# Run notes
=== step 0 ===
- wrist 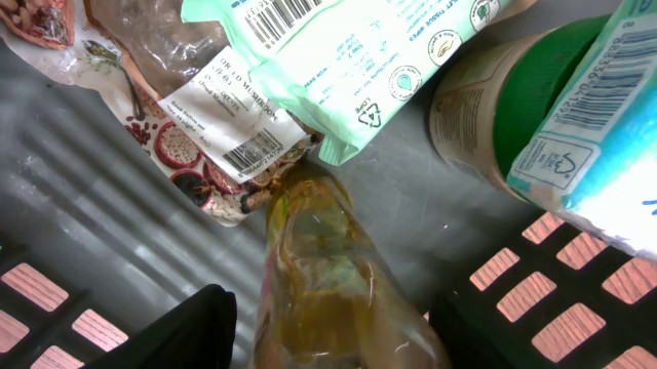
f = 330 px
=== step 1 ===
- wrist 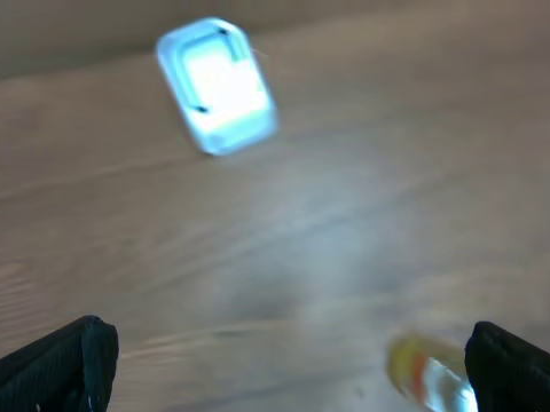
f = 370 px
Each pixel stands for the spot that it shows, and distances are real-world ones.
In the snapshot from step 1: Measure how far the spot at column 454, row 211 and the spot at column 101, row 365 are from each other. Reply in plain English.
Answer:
The Euclidean distance from the spot at column 454, row 211 to the spot at column 101, row 365 measures 434 millimeters.
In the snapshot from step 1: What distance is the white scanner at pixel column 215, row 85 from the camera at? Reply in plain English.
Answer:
The picture puts the white scanner at pixel column 215, row 85 at a depth of 412 millimeters.
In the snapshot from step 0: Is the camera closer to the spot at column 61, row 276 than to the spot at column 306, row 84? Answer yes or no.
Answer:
No
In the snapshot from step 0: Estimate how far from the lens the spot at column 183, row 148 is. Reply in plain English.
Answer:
Measured from the camera, the spot at column 183, row 148 is 145 millimeters away.
